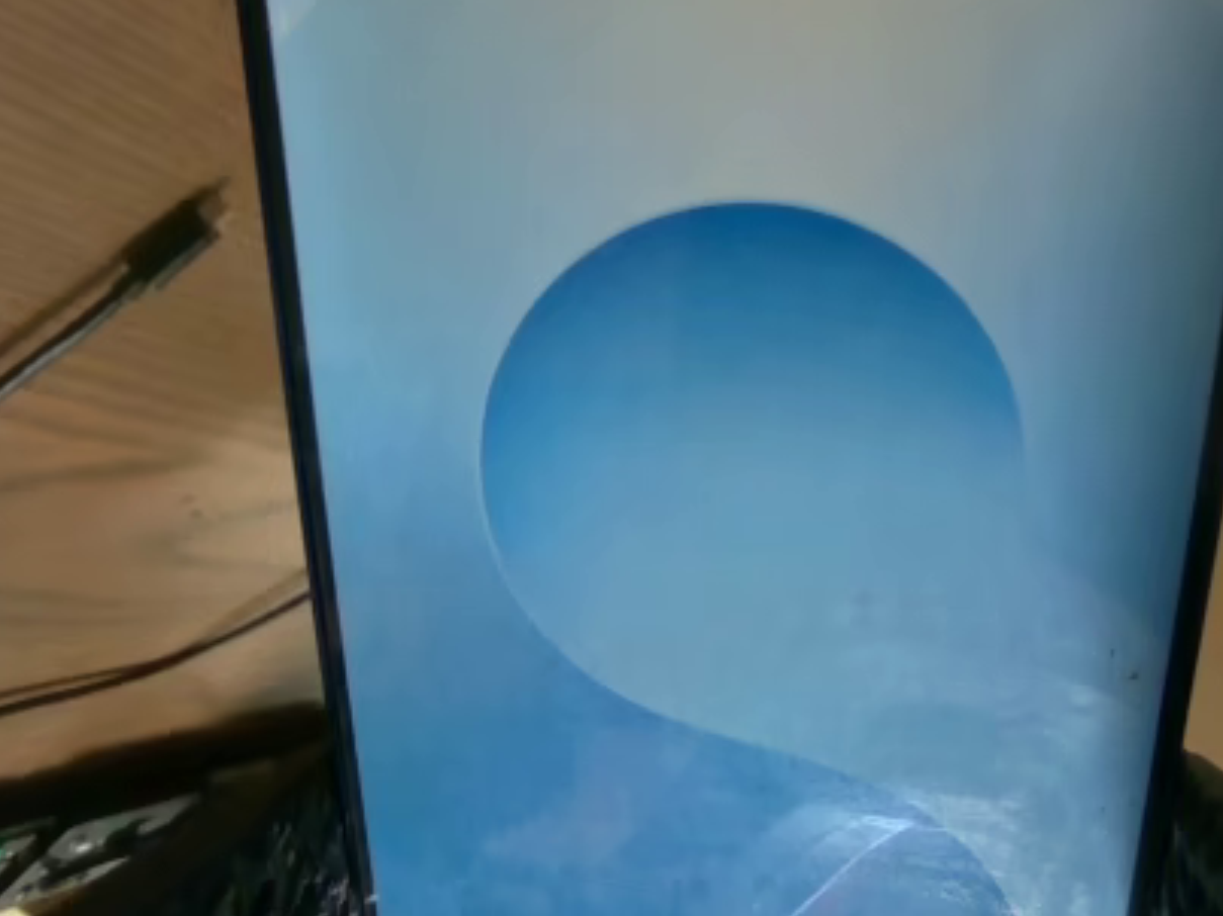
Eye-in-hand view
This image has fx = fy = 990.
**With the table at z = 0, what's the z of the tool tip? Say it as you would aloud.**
twenty-one centimetres

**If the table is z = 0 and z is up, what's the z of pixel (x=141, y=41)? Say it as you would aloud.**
zero centimetres

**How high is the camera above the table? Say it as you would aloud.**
twenty-one centimetres

